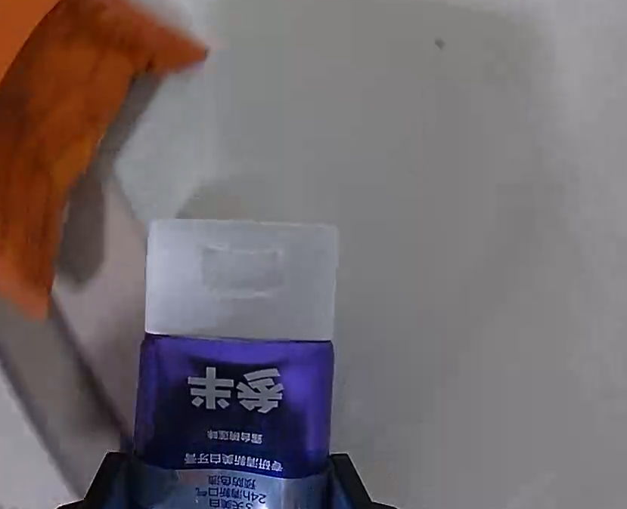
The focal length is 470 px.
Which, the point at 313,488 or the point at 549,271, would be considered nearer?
the point at 313,488

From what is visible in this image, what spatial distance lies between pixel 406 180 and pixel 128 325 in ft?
0.31

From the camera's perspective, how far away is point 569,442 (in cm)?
15.4

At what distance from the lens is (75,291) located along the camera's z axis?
12.0cm

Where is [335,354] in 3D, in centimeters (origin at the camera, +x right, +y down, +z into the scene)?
(0.7, 2.9, 13.5)

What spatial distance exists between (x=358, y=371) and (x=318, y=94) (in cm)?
8.6

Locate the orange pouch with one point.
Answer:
(18, 135)

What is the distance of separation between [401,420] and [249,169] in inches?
3.50

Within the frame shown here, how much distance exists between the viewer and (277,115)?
13.8 centimetres

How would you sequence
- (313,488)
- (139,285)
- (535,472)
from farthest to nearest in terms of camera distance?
(535,472)
(139,285)
(313,488)

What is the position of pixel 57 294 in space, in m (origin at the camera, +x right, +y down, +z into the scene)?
(-0.073, 0.009, 0.119)

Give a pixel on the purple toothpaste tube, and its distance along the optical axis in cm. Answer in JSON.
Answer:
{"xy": [234, 437], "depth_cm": 9.3}

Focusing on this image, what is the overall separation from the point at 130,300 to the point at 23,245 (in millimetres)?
36

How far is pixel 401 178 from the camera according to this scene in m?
0.14

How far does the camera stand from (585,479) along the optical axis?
0.15 m

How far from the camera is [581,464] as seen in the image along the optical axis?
15.5 centimetres

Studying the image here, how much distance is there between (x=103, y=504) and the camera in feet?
0.25

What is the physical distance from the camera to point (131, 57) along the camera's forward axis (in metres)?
0.12

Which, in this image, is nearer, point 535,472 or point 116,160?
point 116,160
